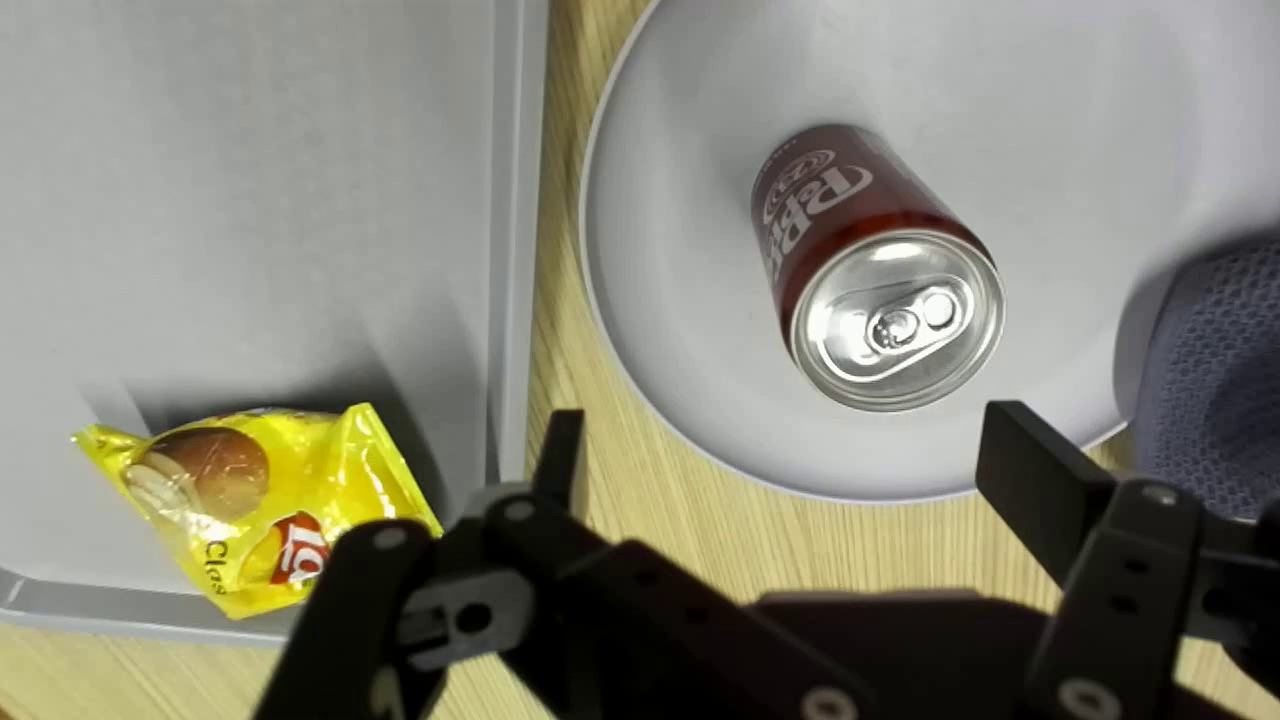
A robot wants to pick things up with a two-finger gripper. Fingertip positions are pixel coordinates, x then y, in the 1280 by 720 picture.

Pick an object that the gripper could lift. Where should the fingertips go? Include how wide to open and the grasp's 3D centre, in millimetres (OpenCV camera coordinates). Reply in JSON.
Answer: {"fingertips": [[753, 344], [999, 203]], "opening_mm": 77, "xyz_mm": [64, -21, 210]}

